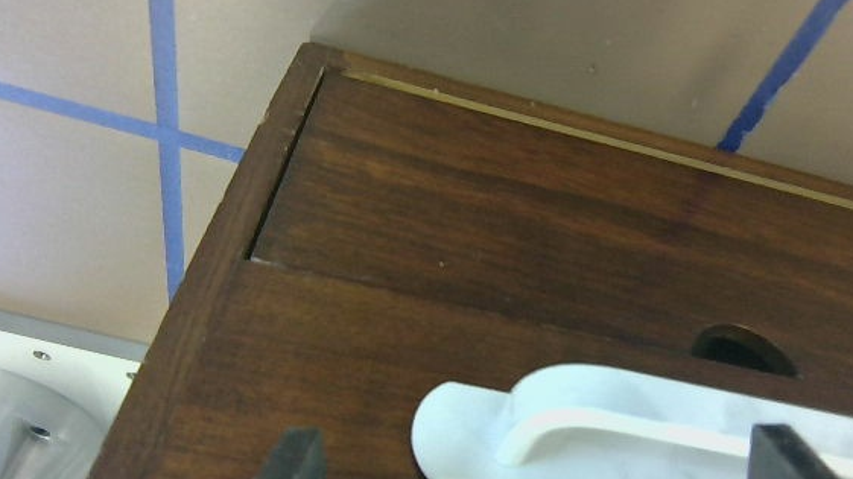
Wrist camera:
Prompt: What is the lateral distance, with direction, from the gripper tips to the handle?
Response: Right by 3.3 cm.

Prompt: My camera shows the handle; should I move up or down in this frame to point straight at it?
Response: Down.

